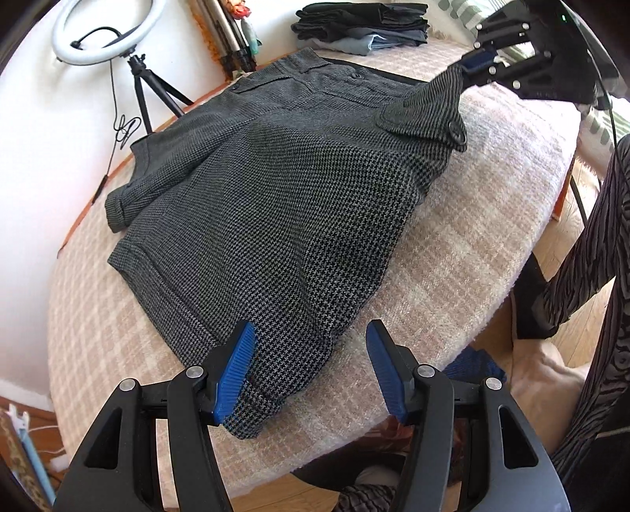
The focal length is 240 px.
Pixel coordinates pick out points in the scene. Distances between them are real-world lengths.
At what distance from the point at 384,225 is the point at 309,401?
104 millimetres

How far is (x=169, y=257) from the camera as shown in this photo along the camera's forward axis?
0.184 m

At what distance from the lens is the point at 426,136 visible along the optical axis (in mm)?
120

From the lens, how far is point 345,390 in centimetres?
12.0

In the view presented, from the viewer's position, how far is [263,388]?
0.110m

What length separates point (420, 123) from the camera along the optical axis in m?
0.123

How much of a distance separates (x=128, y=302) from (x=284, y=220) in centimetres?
18.3

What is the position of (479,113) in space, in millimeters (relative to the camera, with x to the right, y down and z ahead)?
(199, -175, 195)

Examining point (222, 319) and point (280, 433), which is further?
point (222, 319)

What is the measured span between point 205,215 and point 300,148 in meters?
0.097

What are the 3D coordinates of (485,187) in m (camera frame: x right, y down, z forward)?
(0.141, -0.060, 0.152)

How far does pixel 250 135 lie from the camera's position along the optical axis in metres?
0.212

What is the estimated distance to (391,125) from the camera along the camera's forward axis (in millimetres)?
140

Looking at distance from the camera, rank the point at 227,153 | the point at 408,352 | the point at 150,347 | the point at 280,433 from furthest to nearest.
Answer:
1. the point at 227,153
2. the point at 150,347
3. the point at 280,433
4. the point at 408,352

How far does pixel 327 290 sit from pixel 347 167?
0.230ft

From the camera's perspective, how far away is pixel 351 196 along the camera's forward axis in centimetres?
12.6

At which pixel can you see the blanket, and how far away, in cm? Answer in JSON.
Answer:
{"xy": [452, 252], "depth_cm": 13.9}

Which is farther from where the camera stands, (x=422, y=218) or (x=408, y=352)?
(x=422, y=218)
